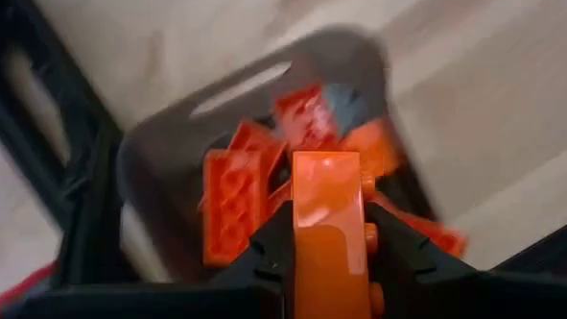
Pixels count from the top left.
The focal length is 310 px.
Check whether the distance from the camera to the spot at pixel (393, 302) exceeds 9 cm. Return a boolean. false
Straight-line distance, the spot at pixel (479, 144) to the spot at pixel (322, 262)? 18.8 cm
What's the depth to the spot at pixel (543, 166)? 20.9 cm
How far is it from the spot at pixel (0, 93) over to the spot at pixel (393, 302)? 30.6 cm
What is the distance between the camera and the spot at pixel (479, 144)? 21.4 cm
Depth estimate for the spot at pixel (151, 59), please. 24.0 cm
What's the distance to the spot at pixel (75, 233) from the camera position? 15.8 cm
